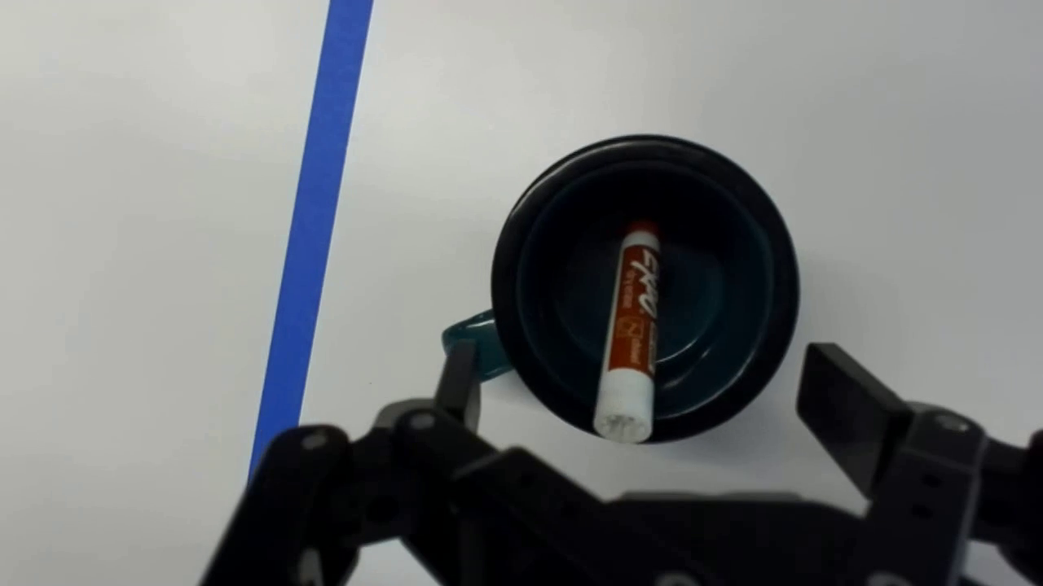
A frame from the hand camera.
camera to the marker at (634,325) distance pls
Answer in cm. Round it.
The depth is 21 cm.

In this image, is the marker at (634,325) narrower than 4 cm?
Yes

